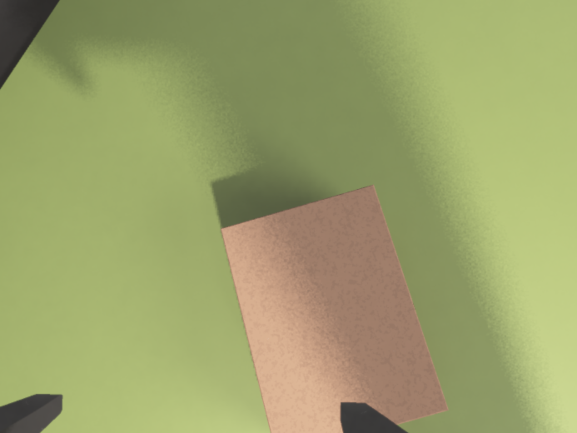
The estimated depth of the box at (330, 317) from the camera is 0.383 m.
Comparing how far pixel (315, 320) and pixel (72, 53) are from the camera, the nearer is pixel (315, 320).
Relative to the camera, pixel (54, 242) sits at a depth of 0.510 m.
